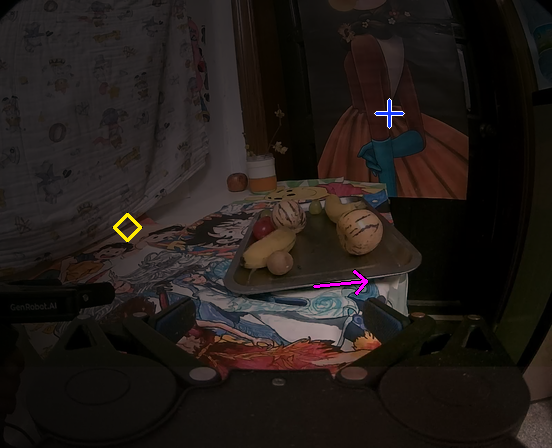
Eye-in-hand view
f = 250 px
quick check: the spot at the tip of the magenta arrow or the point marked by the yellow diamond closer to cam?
spot at the tip of the magenta arrow

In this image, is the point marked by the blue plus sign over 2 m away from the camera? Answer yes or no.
no

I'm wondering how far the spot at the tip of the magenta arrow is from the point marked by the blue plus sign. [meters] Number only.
0.792

